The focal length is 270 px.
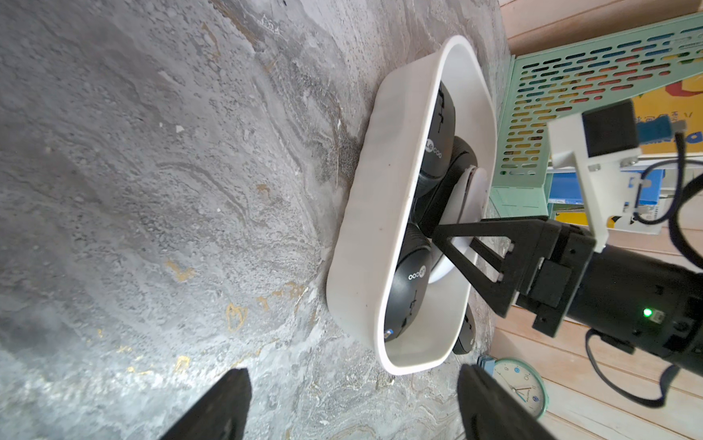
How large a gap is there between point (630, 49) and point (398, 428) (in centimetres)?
60.8

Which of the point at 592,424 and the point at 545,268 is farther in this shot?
the point at 592,424

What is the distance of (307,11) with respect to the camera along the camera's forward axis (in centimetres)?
17.7

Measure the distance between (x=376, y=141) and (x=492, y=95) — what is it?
0.355 m

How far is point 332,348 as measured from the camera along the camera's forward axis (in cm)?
22.9

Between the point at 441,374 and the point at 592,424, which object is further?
the point at 592,424

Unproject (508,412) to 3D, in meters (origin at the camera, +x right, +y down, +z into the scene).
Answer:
(0.040, 0.046, 0.067)

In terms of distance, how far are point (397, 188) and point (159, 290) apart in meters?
0.142

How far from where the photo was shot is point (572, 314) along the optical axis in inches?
6.94

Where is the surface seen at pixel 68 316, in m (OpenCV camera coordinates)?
(-0.115, 0.037, 0.110)

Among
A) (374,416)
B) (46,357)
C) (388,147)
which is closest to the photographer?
(46,357)

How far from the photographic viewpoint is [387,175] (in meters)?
0.188

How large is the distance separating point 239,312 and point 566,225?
0.217 meters

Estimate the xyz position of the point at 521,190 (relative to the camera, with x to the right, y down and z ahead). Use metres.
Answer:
(0.284, -0.046, 0.446)

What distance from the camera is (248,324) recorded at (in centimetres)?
17.0

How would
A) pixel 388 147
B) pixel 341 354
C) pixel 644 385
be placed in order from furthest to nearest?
pixel 644 385
pixel 341 354
pixel 388 147

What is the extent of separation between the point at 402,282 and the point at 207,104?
0.159 metres

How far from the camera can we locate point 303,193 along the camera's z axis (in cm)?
19.0

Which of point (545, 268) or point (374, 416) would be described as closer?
point (545, 268)

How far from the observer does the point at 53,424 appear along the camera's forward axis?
11.0cm

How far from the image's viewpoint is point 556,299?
16.5cm

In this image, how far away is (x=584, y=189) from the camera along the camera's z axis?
169 millimetres

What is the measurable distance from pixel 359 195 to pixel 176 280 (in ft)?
0.414
